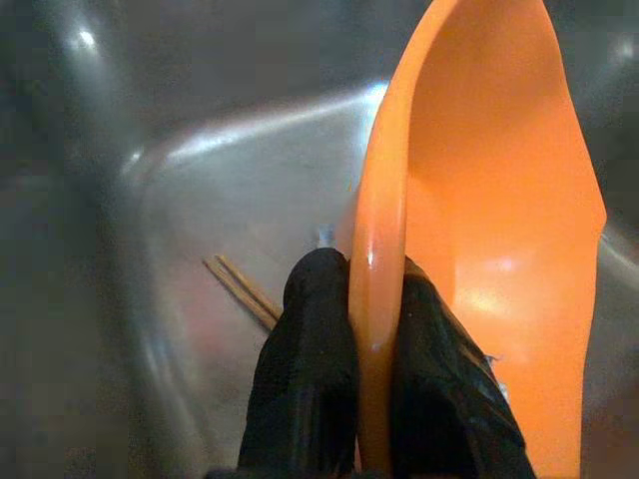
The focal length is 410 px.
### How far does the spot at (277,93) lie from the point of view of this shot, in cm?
32.7 cm

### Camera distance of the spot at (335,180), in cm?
33.7 cm

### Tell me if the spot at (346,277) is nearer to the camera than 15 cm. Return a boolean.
True

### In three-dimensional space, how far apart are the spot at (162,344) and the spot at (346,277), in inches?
7.2 in

